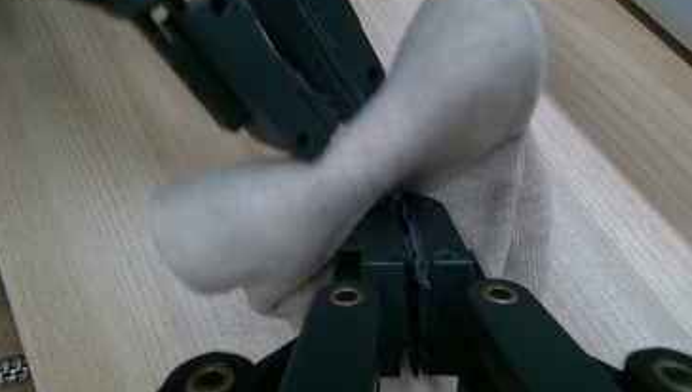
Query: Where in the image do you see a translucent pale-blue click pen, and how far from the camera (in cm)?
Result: Can't see any translucent pale-blue click pen.
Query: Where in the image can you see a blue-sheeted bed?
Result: No blue-sheeted bed in view.
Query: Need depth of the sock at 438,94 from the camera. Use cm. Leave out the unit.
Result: 7.7
